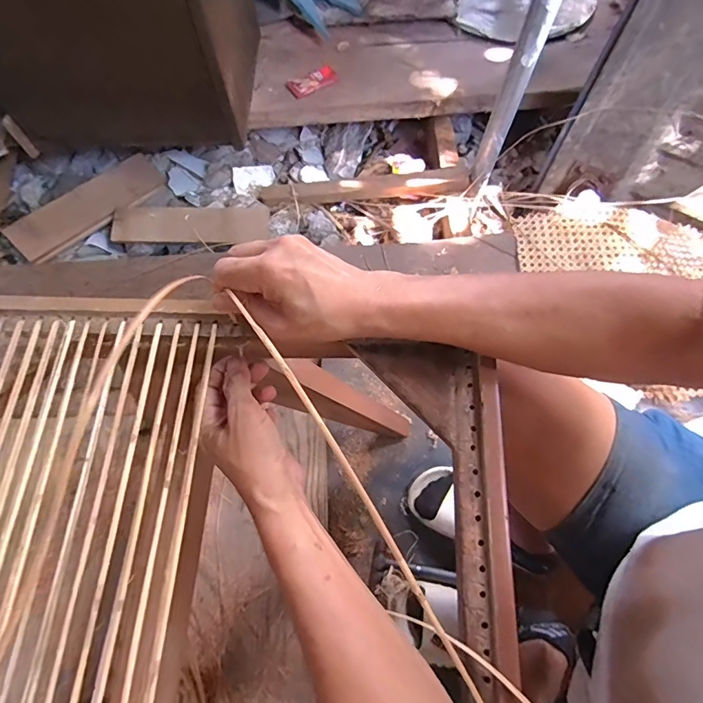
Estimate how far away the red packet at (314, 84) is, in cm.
114.5
